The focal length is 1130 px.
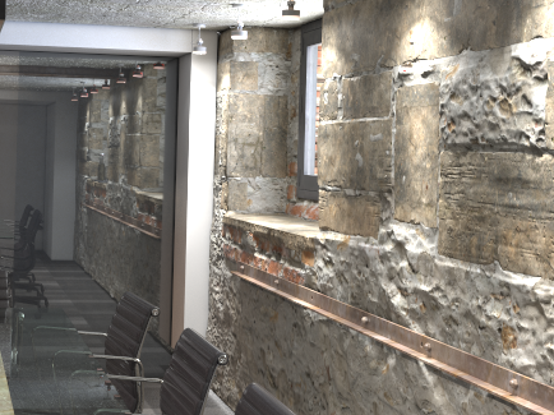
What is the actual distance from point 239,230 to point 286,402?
1.15 m

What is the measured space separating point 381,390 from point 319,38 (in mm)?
2441

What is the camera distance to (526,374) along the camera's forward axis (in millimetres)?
3133

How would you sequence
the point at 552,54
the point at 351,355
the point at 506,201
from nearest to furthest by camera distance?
1. the point at 552,54
2. the point at 506,201
3. the point at 351,355

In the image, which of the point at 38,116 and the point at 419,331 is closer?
the point at 419,331

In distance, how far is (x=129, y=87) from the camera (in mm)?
6975

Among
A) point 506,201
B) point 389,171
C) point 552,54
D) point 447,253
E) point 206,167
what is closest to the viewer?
point 552,54

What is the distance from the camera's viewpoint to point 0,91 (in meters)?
6.78

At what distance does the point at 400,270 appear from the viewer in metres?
3.99

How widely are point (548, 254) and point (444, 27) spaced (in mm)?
944

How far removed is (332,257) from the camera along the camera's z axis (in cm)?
468

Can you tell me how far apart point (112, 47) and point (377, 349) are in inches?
120

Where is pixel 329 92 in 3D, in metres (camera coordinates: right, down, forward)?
(0.22, -0.48, 4.75)

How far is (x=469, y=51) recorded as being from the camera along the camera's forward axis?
3.51 m

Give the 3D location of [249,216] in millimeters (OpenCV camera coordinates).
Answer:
(-155, 48, 6330)

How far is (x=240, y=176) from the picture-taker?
648cm

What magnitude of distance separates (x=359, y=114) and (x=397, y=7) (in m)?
0.52

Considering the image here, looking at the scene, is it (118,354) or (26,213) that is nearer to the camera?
(118,354)

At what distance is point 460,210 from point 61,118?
12.6ft

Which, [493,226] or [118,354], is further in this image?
[118,354]

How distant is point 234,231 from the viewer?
6228mm

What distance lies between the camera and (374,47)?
4.26 m

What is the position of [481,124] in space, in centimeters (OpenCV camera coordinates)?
(60, -25, 339)
